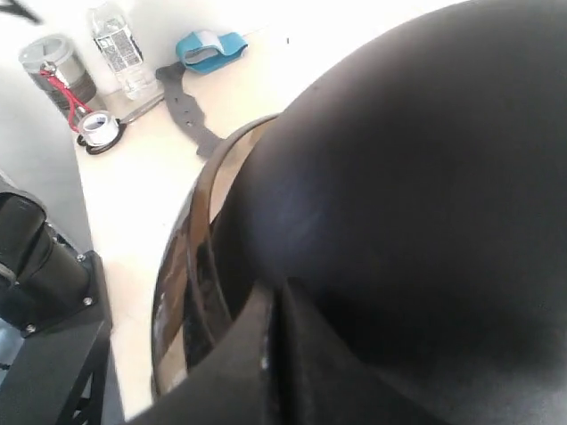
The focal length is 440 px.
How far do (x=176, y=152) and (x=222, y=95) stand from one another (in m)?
0.152

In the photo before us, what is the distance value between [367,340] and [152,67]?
81.9cm

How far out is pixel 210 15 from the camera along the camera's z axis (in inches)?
31.86

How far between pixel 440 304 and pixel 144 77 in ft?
2.478

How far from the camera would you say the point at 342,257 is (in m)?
0.113

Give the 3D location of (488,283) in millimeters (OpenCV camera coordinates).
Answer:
(44, 15, 96)

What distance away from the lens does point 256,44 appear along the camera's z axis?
858mm

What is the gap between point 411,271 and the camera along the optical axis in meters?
0.103

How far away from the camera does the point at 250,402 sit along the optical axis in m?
0.065

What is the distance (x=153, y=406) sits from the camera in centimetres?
6.4

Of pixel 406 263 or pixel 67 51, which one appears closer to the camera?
pixel 406 263

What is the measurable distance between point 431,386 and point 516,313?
24 millimetres

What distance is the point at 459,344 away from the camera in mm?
97

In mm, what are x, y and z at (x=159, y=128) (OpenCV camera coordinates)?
(-215, -145, 756)

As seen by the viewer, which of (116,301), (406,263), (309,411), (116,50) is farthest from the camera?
(116,50)

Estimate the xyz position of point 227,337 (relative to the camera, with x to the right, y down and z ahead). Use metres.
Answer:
(-0.011, 0.024, 0.087)

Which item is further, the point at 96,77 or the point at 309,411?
the point at 96,77

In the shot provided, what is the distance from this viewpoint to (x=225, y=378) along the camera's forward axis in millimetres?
73

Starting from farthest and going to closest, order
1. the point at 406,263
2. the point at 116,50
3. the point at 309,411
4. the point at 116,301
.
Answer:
the point at 116,50 → the point at 116,301 → the point at 406,263 → the point at 309,411

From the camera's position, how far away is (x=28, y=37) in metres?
0.671

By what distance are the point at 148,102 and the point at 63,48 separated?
0.169 m

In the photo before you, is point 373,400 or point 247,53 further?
point 247,53

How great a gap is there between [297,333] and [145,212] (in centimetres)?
58.8
